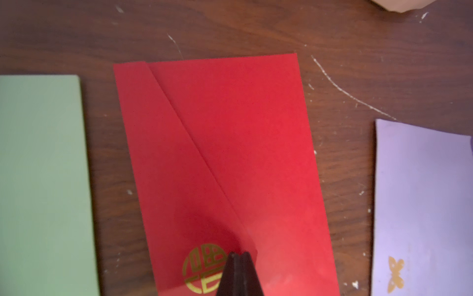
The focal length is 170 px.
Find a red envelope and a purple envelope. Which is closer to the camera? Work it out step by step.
Red envelope: at (243, 140), depth: about 9.9 cm
Purple envelope: at (422, 205), depth: about 13.5 cm
Comparison: 9.9 < 13.5
Closer: red envelope
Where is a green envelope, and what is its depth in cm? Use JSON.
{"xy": [43, 179], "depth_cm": 7.7}
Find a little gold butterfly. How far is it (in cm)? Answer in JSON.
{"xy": [395, 275], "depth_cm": 12.6}
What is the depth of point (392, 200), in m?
0.127
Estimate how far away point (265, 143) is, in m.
0.103
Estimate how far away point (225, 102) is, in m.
0.098
